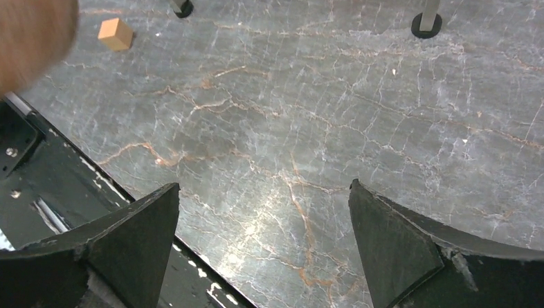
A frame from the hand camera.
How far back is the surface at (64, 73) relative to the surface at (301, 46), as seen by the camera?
Around 8.7 cm
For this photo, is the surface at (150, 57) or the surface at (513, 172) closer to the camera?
The surface at (513, 172)
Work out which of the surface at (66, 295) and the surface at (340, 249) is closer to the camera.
The surface at (66, 295)
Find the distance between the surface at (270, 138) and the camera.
Around 27.1 cm
